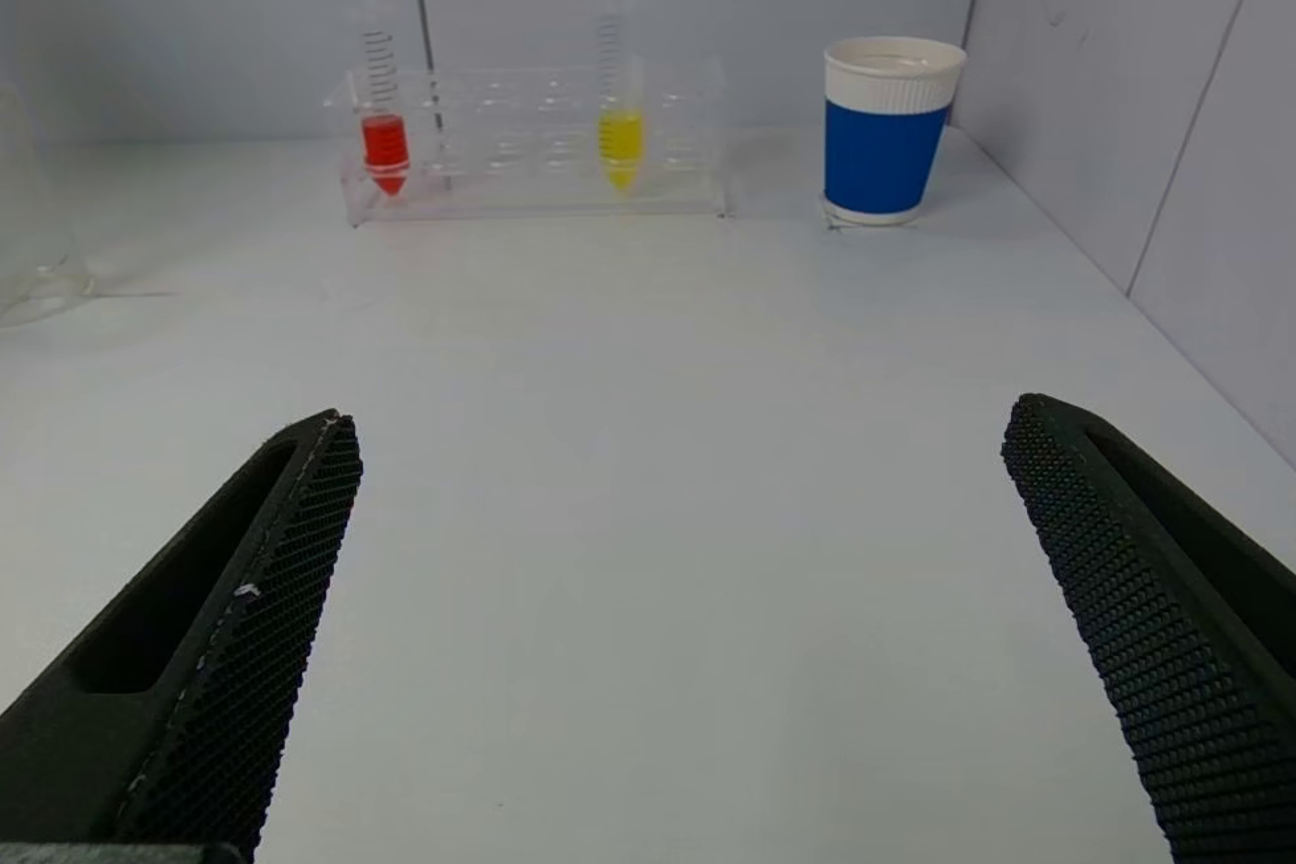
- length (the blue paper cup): 4 in.
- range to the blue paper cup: 19 in.
